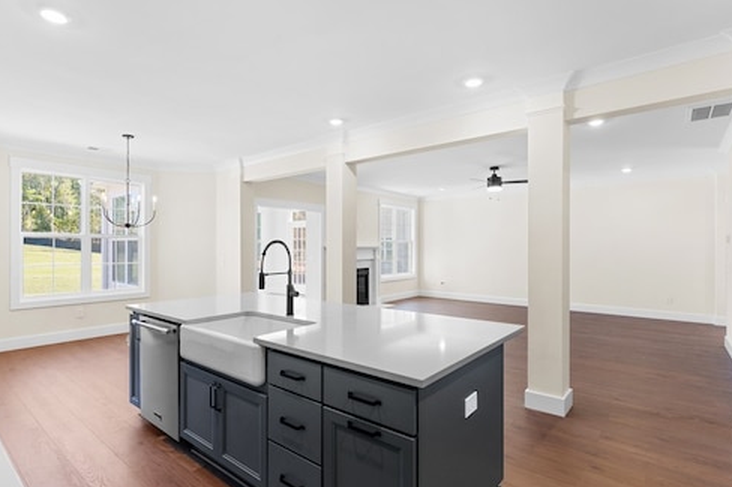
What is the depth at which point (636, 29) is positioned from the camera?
261 centimetres

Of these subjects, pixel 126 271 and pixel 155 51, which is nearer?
pixel 155 51

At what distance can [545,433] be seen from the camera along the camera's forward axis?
3.08 m

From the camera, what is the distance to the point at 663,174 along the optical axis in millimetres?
7492

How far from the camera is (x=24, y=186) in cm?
517

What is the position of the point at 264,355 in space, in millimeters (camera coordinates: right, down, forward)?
(-511, 562, 2057)

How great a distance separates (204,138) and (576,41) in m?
4.02

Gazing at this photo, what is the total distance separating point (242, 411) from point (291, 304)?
0.76 metres

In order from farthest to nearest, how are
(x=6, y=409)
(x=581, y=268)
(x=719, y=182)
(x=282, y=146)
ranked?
(x=581, y=268), (x=719, y=182), (x=282, y=146), (x=6, y=409)

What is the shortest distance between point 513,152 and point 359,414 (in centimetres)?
495

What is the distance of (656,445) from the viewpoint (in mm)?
2947

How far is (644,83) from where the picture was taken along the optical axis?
3.04 meters

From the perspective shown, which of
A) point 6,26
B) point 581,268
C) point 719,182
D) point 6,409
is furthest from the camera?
point 581,268

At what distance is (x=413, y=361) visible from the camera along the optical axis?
1689 mm

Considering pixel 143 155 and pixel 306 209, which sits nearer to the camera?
pixel 143 155

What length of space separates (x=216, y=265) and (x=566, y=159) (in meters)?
5.36

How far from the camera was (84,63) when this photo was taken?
9.51 ft

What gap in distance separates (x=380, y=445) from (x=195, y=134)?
432 centimetres

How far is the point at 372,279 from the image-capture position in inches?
356

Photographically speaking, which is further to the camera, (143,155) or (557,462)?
(143,155)

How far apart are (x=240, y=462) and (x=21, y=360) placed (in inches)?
159

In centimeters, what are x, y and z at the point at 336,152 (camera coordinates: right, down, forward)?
(-36, -107, 487)

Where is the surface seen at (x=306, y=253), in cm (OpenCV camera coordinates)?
(-118, 21, 811)
